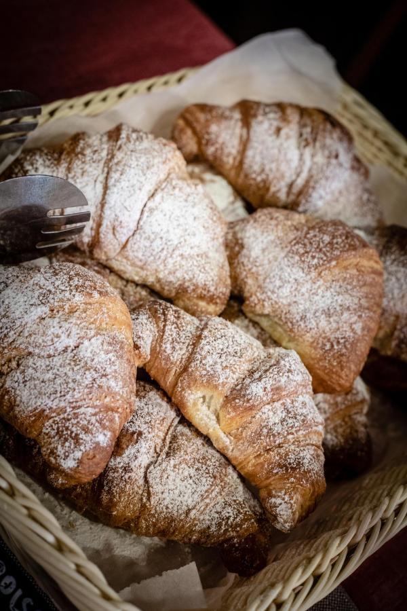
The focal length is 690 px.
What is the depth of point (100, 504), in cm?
31.7
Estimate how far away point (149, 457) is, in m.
0.33
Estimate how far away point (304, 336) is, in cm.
37.7
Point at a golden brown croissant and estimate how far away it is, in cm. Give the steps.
Location: (239, 402)
Opposite edges: (150, 303), (321, 494)
Apparent size = sqrt((321 - 150)^2 + (494 - 303)^2) = 256 px
Real size: about 12.5 cm
Depth = focal length * real size / apparent size = 690 * 12.5 / 256 = 33.7 cm
